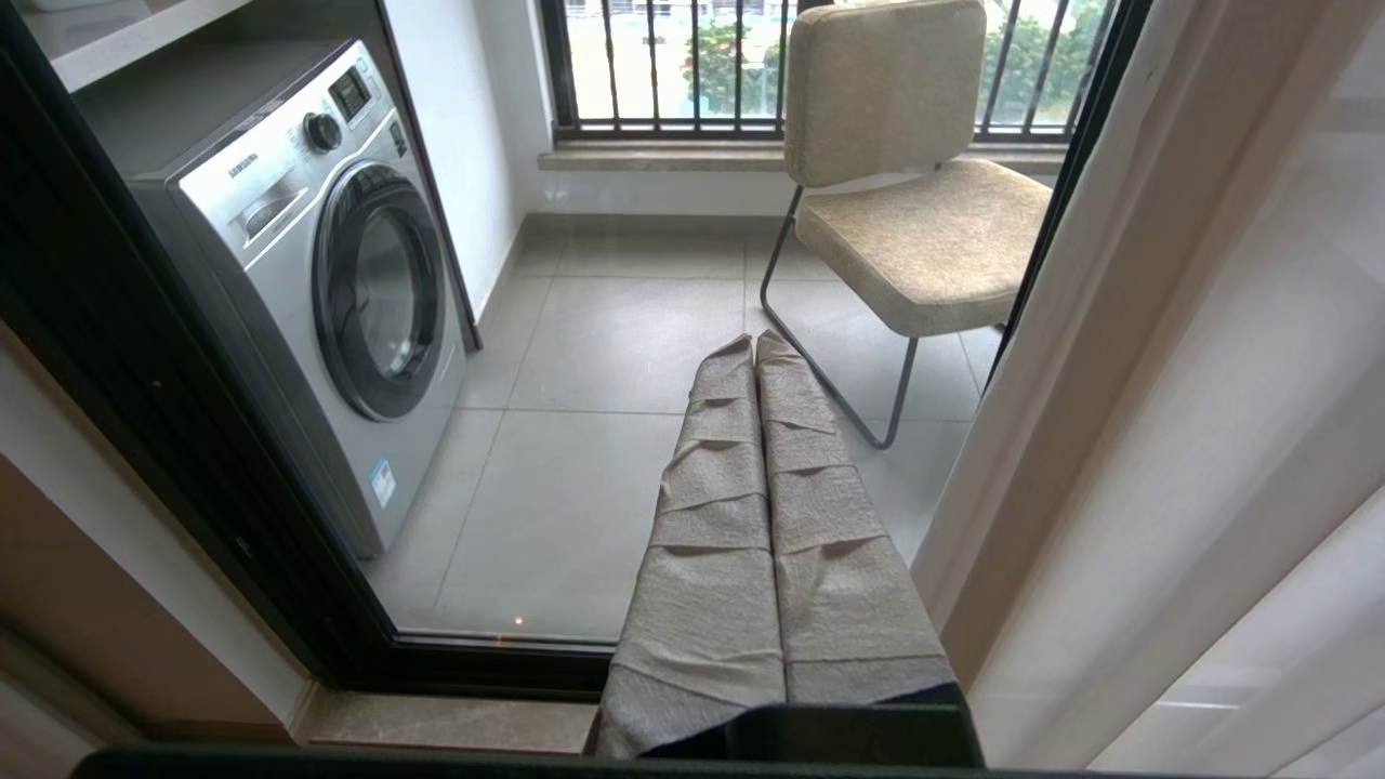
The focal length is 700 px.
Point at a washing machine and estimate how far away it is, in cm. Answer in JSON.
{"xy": [252, 136], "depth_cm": 97.2}
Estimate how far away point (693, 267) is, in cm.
207.7
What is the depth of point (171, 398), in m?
0.781
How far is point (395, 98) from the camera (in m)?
1.377
